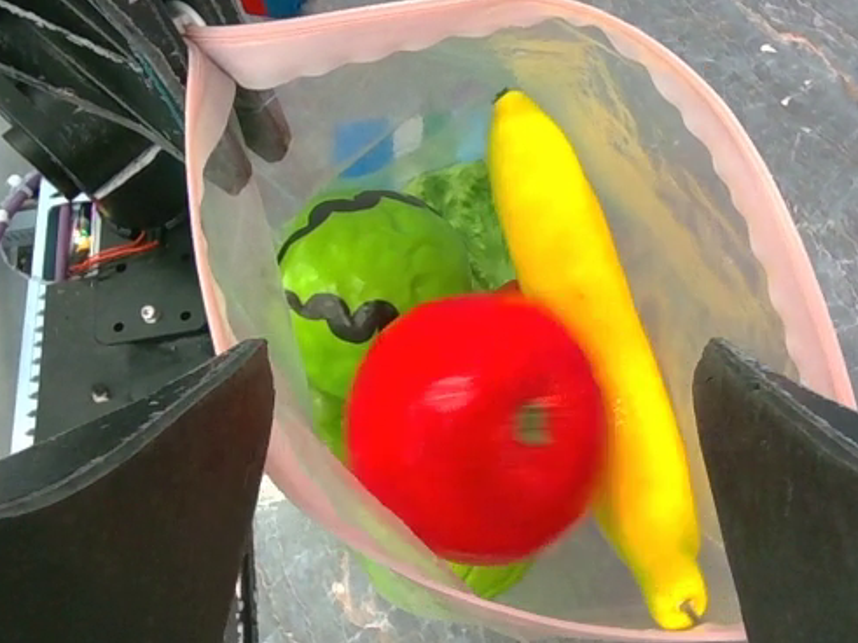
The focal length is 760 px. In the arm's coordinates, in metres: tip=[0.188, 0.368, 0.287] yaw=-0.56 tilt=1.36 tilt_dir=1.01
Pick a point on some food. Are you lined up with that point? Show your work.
Food: pixel (476, 414)
Spot straight below the gripper: (486, 403)
Error right in the image: about -0.003 m
Error up in the image: about -0.003 m
Image right, in the arm's axes = (cos(yaw), sin(yaw)) = (cos(-0.56), sin(-0.56)) = (0.847, -0.531)
Image up, in the arm's axes = (-sin(yaw), cos(yaw)) = (0.531, 0.847)
Move = error right * image right + error up * image up = -0.003 * (0.847, -0.531) + (-0.003) * (0.531, 0.847) = (-0.004, -0.001) m
Target = tip + move = (0.188, 0.368) + (-0.004, -0.001) = (0.184, 0.367) m
Length of the move = sqrt((-0.004)^2 + (-0.001)^2) = 0.004 m
Lined up (within 0.02 m)? 0.004 < 0.02, so yes
